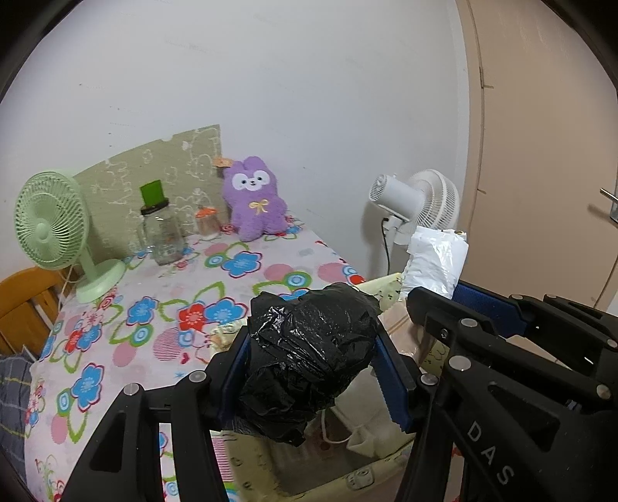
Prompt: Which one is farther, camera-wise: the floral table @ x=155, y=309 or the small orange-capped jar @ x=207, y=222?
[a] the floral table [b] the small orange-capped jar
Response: [b]

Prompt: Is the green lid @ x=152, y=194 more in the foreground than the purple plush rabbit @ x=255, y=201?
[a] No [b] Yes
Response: [b]

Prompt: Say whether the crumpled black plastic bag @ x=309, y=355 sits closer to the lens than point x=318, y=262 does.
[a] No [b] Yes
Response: [b]

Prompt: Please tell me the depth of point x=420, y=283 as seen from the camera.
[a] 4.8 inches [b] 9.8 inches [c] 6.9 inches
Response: [a]

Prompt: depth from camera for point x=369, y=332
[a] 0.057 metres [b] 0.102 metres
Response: [b]

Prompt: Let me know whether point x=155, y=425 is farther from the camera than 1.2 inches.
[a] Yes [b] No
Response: [a]

